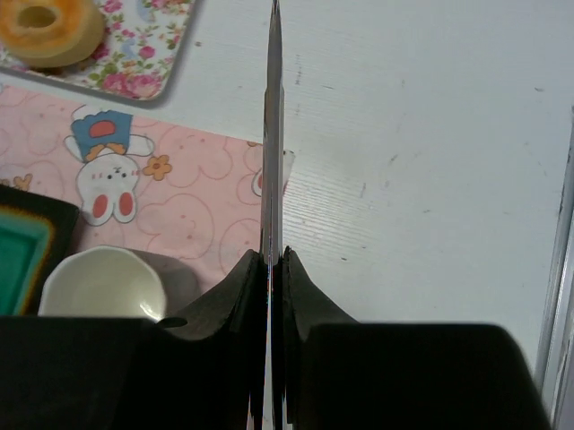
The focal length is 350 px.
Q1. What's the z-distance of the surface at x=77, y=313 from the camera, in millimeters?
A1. 230 millimeters

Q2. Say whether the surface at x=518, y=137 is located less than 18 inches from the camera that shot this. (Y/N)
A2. Y

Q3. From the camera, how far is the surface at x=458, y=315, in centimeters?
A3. 32.3 centimeters

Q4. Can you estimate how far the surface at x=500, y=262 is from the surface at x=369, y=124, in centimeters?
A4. 18.2 centimeters

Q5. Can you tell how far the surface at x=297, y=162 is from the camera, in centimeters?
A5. 34.5 centimeters

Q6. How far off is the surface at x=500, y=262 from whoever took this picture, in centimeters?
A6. 32.9 centimeters

